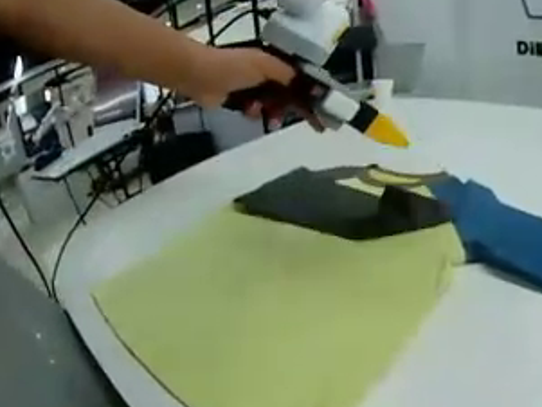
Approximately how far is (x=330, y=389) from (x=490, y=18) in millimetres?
2873

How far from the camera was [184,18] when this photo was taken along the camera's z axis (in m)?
5.467

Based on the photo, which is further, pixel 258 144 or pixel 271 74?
pixel 258 144

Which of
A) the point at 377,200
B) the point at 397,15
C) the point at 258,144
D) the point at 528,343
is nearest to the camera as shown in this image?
the point at 528,343

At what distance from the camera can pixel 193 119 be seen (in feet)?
9.680

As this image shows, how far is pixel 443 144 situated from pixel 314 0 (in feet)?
1.504

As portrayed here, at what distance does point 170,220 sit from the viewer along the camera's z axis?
23.84 inches

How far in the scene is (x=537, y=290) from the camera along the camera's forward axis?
0.252 meters

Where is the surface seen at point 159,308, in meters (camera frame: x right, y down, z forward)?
(-0.120, 0.101, 0.374)

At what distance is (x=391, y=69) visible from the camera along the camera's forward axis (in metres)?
2.477

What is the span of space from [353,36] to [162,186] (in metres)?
2.332

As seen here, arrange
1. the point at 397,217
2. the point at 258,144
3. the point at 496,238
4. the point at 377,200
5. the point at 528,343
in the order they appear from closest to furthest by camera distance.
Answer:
the point at 528,343
the point at 496,238
the point at 397,217
the point at 377,200
the point at 258,144

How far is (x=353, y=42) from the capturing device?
2658mm

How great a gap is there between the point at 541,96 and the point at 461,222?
252.7cm

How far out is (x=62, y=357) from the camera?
0.350 m

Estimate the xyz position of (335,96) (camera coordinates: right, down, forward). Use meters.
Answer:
(0.054, -0.098, 0.336)

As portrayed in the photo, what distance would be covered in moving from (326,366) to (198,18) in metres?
5.904

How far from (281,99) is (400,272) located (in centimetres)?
20.2

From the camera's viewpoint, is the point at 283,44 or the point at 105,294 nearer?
the point at 283,44

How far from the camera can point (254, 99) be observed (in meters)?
0.380

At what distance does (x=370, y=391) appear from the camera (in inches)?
8.46

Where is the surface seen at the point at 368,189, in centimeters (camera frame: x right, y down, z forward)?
(13.3, -2.0, 51.4)
